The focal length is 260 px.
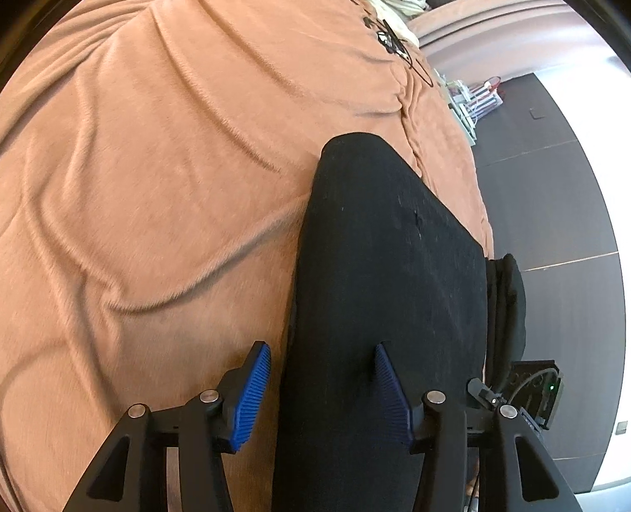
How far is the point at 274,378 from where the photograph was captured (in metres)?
0.12

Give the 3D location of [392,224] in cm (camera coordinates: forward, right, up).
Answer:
(15.3, 4.7, 1.9)

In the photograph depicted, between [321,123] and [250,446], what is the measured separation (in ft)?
0.77

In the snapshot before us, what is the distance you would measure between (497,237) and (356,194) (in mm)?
1502

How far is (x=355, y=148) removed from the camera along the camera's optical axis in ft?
0.54

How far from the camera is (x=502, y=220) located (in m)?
1.22

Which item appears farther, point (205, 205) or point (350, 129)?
point (350, 129)

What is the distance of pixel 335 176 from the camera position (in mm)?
150

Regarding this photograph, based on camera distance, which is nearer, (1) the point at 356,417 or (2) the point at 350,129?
(1) the point at 356,417

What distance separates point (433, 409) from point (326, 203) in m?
0.11

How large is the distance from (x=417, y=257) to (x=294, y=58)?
0.22 m

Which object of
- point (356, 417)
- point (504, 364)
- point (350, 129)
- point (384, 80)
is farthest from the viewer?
point (504, 364)

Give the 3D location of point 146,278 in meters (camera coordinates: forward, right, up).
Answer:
(0.094, -0.072, -0.008)

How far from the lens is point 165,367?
9.0cm

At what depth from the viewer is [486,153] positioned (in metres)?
1.30

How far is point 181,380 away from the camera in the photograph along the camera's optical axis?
3.67 inches

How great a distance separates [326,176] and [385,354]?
0.343 feet

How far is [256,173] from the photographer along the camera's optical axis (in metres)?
0.15

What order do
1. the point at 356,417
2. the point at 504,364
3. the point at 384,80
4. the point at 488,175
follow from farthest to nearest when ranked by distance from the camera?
the point at 488,175 → the point at 504,364 → the point at 384,80 → the point at 356,417

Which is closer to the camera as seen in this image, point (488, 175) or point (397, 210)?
point (397, 210)

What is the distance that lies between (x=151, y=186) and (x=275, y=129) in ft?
0.31

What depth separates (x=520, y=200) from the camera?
113.1 cm

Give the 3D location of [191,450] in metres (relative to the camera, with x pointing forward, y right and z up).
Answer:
(0.046, -0.032, -0.048)
